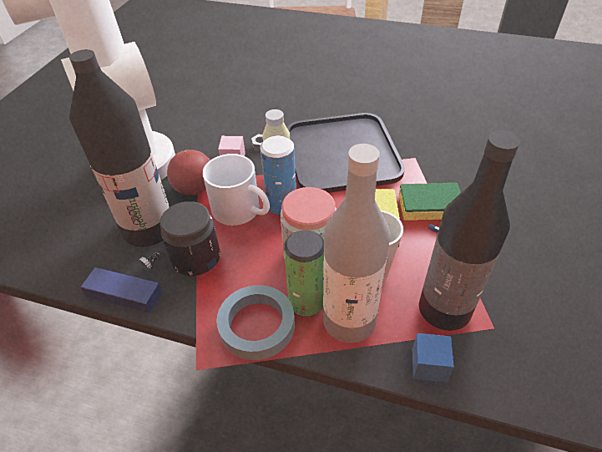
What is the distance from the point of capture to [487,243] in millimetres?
538

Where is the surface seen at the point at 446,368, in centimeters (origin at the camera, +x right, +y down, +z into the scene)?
(18.1, 17.8, 59.7)

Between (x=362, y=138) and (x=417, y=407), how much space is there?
21.37 inches

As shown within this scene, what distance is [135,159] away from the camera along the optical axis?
68.3cm

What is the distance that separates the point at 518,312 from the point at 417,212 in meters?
0.221

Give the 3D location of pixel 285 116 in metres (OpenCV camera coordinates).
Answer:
(-0.034, -0.234, 1.039)

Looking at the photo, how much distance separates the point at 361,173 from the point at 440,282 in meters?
0.224

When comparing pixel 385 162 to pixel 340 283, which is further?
pixel 385 162

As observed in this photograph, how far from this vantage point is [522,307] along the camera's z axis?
27.47 inches

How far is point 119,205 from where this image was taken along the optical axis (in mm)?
730

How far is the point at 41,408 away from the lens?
1.515m

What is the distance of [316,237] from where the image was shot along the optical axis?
0.621 m

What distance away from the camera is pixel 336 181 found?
0.888 meters

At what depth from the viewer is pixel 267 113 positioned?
81.3 cm

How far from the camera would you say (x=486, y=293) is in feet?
2.347

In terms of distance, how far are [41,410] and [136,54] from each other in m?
1.252

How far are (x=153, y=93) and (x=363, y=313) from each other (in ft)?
1.634

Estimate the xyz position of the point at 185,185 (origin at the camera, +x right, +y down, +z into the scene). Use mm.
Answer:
(-197, -70, 831)

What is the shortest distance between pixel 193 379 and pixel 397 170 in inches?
40.97
